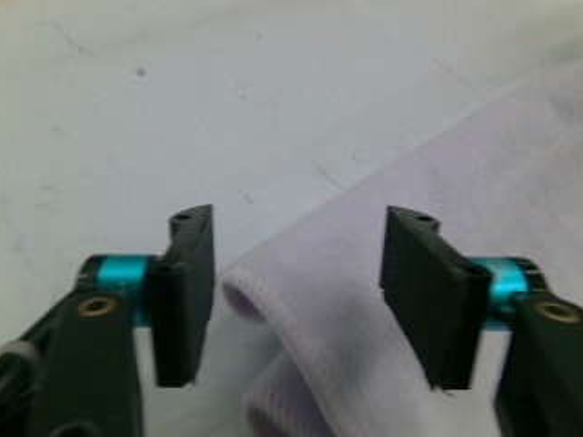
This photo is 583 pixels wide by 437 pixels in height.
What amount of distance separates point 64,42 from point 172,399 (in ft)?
0.679

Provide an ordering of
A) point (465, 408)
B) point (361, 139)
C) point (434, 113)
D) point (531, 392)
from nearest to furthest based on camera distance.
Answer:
1. point (531, 392)
2. point (465, 408)
3. point (361, 139)
4. point (434, 113)

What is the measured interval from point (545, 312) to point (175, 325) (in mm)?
65

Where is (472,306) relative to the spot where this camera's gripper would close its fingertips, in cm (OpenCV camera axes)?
(3.2, 1.0, -3.9)

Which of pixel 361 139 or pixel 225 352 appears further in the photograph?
pixel 361 139

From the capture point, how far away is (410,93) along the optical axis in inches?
10.34

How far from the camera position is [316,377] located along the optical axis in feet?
0.318

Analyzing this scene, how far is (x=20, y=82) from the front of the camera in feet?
0.628

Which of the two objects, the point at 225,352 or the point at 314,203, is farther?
the point at 314,203

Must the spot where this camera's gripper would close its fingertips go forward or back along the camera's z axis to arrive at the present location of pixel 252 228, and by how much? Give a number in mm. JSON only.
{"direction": "forward", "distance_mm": 59}

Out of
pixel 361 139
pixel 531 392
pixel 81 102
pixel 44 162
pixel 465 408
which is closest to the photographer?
pixel 531 392

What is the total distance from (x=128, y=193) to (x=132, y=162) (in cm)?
1.9

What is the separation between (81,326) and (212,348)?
3.30 inches

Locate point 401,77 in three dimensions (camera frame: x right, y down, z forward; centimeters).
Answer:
(7.4, -9.6, 27.3)

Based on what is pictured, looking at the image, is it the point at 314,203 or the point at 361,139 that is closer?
the point at 314,203

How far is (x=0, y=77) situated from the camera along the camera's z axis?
19.1cm

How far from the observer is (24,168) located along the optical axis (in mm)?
163

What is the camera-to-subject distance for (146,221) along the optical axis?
162mm

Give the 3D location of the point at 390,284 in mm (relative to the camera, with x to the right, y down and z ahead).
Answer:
(26, 18, 107)

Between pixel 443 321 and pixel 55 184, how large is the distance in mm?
159

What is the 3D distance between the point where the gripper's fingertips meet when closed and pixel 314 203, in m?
0.076

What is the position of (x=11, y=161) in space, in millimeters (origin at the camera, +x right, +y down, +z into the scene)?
(-123, -25, 163)

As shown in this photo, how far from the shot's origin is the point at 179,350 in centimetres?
7.4

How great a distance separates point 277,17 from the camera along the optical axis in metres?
0.283

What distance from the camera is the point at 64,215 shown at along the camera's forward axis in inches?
6.08

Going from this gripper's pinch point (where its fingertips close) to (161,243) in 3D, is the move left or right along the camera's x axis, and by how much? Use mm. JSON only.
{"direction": "left", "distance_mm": 54}

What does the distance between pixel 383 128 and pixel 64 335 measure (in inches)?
8.19
